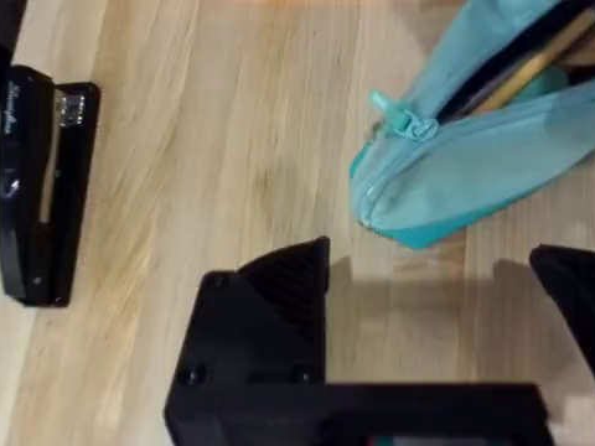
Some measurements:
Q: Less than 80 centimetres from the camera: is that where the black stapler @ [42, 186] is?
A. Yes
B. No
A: A
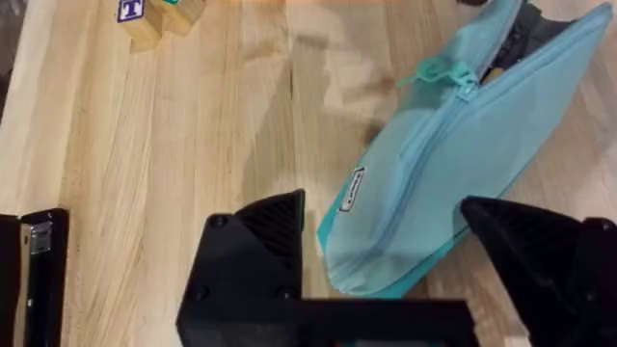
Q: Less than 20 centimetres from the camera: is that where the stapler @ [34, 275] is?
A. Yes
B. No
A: B
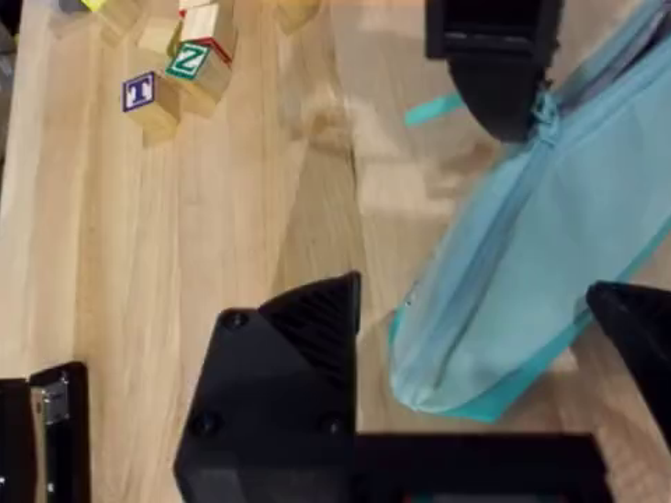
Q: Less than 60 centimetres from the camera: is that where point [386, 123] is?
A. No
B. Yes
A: B
